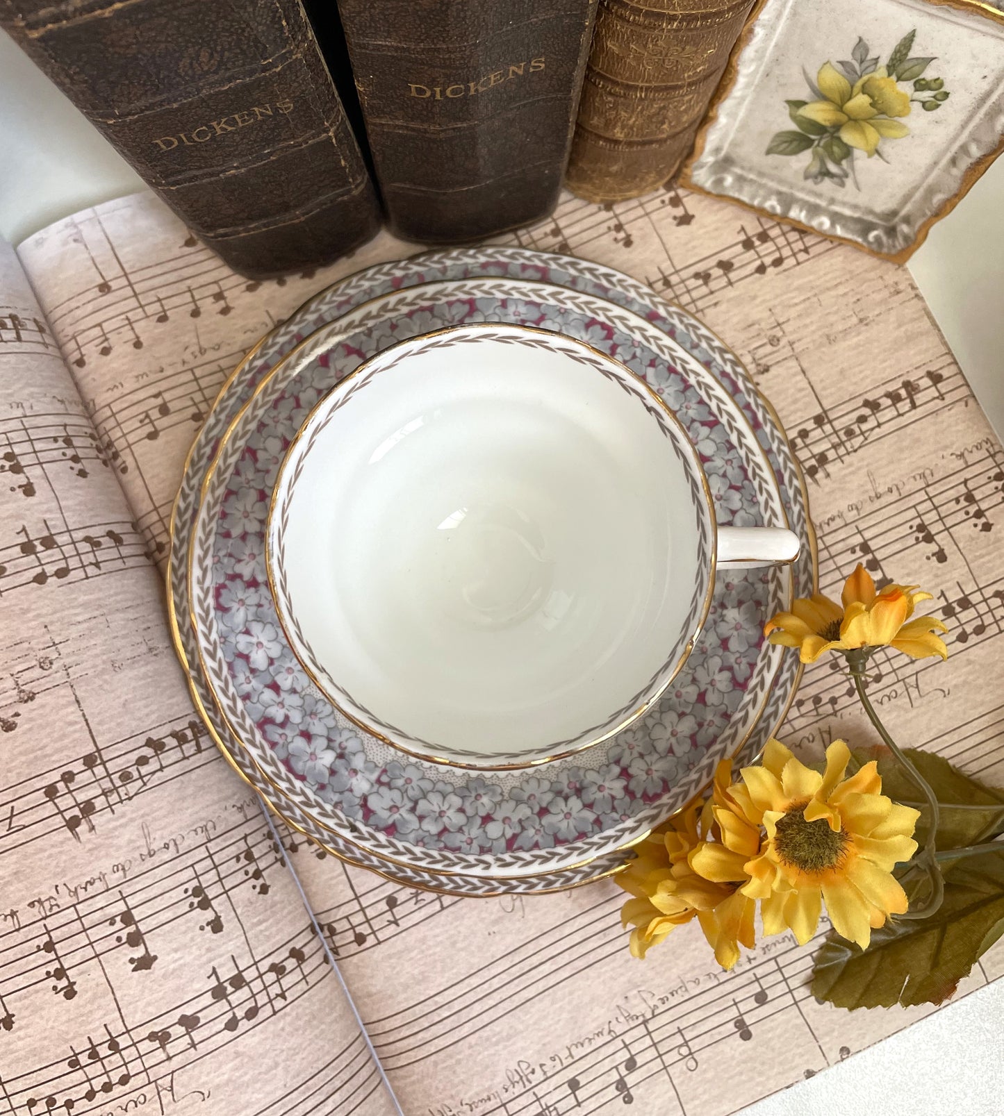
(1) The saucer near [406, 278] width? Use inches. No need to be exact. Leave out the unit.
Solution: 6
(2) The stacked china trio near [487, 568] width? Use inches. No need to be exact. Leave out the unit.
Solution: 6
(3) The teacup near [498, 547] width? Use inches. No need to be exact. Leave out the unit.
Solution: 4
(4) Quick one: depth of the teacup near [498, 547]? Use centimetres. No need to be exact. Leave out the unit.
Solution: 25
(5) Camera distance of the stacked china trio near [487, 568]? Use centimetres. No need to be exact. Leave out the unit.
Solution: 25
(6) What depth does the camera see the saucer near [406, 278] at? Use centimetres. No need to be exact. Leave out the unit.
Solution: 24
